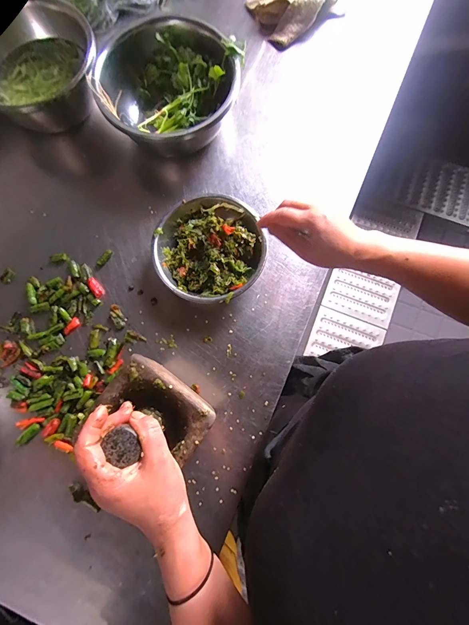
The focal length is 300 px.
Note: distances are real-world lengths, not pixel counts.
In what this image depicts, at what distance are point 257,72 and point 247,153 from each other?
184 mm

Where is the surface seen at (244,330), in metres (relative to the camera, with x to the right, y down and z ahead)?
(0.017, 0.031, 0.520)

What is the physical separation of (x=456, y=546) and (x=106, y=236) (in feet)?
1.95

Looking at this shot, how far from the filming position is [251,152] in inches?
23.12

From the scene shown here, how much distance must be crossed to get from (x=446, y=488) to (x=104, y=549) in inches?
20.43

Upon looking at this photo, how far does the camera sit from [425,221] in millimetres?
1421

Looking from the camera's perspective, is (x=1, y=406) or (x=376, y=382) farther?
(x=1, y=406)

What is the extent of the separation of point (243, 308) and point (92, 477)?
0.34 meters

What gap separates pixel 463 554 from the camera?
0.13 m

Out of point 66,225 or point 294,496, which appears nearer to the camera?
point 294,496

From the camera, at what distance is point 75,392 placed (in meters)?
0.49

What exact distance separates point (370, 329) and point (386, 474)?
1.25 meters

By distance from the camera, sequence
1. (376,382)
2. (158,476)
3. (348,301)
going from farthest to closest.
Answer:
1. (348,301)
2. (158,476)
3. (376,382)

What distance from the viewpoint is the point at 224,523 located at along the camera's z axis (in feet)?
1.51

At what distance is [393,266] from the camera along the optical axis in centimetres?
35.7

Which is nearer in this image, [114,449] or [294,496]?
[294,496]

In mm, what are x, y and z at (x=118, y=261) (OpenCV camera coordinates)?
(-210, -92, 547)

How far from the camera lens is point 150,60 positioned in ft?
1.91

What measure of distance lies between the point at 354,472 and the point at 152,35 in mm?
697

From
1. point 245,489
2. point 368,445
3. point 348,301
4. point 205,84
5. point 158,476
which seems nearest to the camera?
point 368,445

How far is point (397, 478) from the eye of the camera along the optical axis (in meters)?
0.17

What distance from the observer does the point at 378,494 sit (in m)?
0.17

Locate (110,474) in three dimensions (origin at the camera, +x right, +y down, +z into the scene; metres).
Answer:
(-0.107, 0.140, 0.262)
